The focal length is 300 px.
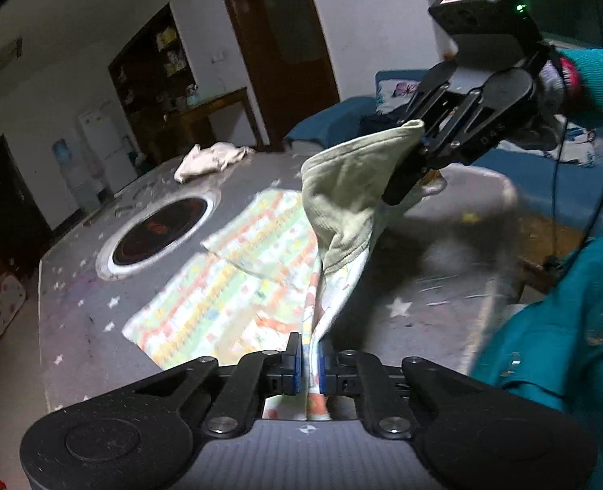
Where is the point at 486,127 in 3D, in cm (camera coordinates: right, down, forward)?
(11.5, -7.7, 14.9)

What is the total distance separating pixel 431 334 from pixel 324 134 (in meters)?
1.238

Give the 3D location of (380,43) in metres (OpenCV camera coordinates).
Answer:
(0.494, -1.313, 1.537)

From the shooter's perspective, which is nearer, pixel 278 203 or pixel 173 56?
pixel 278 203

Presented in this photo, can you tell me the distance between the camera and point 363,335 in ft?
0.783

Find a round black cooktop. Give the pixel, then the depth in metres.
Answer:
(160, 231), 0.555 metres

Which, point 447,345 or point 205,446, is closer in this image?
point 205,446

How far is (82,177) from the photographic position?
3.597m

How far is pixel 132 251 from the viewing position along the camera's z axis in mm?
525

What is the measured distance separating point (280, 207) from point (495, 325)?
32.8 cm

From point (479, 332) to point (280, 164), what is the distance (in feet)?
1.754

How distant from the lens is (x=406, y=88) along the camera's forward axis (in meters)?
1.419

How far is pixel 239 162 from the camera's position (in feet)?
2.467

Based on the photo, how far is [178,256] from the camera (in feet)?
1.454

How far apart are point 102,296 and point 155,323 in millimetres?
205

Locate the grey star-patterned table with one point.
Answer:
[80, 299]

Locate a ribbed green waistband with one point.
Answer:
(347, 203)

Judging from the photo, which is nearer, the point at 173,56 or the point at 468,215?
the point at 468,215

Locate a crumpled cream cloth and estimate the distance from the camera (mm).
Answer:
[208,159], 738 mm

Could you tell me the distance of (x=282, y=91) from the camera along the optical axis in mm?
2479

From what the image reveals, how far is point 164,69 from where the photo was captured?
9.929 feet
